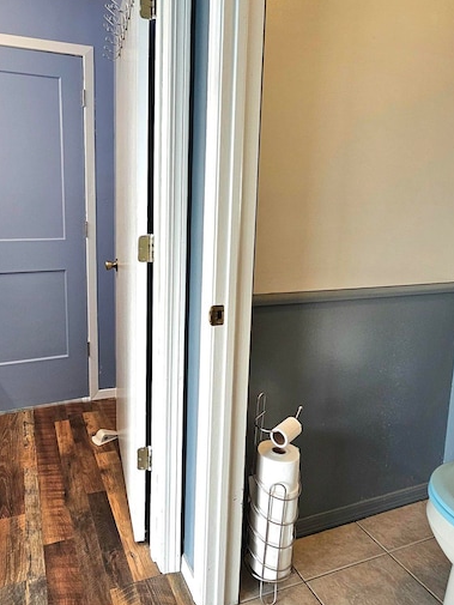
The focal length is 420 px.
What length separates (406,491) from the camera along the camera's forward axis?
193cm

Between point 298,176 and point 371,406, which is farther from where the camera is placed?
point 371,406

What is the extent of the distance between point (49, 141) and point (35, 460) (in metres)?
1.68

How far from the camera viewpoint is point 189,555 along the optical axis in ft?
4.72

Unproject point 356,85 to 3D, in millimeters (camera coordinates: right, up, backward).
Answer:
(421, 729, -1418)

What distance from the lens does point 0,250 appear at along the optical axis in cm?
218

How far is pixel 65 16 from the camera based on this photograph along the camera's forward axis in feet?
6.82

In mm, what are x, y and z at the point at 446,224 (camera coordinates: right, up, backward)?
(826, 313, -1742)

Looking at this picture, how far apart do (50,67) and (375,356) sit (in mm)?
2156

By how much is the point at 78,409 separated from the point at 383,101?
221 cm

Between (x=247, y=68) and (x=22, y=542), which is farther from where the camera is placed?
(x=22, y=542)

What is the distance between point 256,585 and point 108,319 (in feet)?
5.22

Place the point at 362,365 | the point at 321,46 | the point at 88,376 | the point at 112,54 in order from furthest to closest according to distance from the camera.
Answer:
1. the point at 88,376
2. the point at 112,54
3. the point at 362,365
4. the point at 321,46

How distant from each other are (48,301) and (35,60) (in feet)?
4.42

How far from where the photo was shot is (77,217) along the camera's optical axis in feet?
7.72

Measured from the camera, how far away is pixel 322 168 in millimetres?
1425

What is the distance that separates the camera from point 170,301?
125cm

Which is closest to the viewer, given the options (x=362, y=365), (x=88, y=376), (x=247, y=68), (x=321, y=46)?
(x=247, y=68)

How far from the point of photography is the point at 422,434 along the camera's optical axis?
1.91 m

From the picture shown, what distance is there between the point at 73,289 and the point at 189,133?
1.57 m

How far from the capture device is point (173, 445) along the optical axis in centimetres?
137

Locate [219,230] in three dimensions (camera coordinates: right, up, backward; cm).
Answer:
(-2, 19, -109)

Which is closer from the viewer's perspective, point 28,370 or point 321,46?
point 321,46
